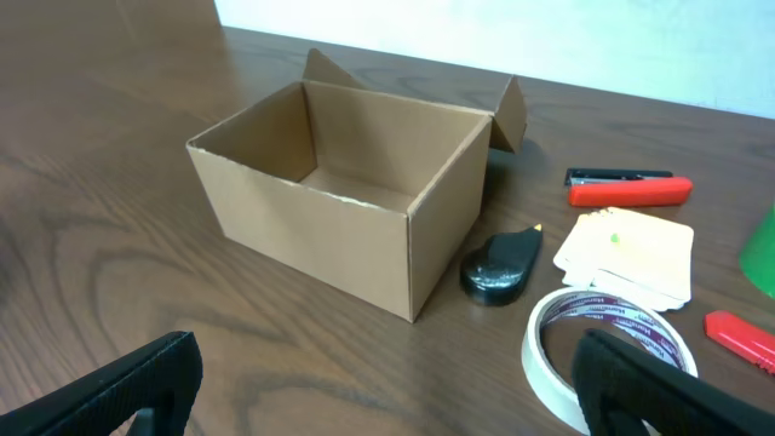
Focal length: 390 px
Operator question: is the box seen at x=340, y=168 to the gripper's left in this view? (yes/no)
Yes.

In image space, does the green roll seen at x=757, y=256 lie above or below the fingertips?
Above.

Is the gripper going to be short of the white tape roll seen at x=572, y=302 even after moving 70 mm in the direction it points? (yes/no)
Yes.

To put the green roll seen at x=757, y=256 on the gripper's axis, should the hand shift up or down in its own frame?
Down.

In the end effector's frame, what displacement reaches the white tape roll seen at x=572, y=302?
Right: 124 mm, down: 89 mm, forward: 142 mm.

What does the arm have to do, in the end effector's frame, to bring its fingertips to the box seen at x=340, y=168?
Left: 49 mm, down: 58 mm, forward: 335 mm.

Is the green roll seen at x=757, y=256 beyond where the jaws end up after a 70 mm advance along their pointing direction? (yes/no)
Yes.

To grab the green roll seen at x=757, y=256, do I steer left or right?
right

